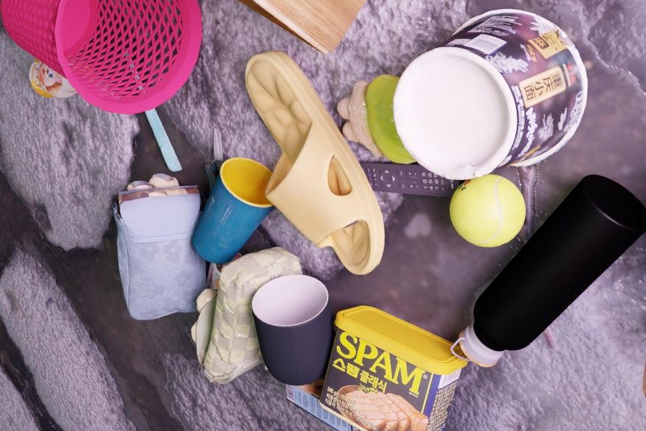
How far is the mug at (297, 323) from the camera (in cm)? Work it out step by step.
Endpoints: (292, 274), (292, 385)
Actual size ≈ 12.5 cm
Size in the image = 385 - 274 = 111 px
Focal length ≈ 690 px
Distance from the camera = focal length * actual size / size in the image = 690 * 12.5 / 111 = 77.7 cm
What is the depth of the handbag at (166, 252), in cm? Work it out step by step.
Endpoints: (147, 184), (158, 318)
Actual size ≈ 18.1 cm
Size in the image = sqrt((158 - 147)^2 + (318 - 184)^2) = 134 px
Distance from the camera = focal length * actual size / size in the image = 690 * 18.1 / 134 = 93.2 cm
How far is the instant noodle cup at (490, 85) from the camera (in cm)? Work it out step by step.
Endpoints: (393, 94), (587, 94)
Actual size ≈ 15.9 cm
Size in the image = 587 - 393 = 194 px
Distance from the camera = focal length * actual size / size in the image = 690 * 15.9 / 194 = 56.6 cm
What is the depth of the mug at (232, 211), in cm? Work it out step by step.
Endpoints: (256, 161), (213, 263)
Actual size ≈ 13.4 cm
Size in the image = sqrt((256 - 213)^2 + (263 - 161)^2) = 111 px
Distance from the camera = focal length * actual size / size in the image = 690 * 13.4 / 111 = 83.3 cm
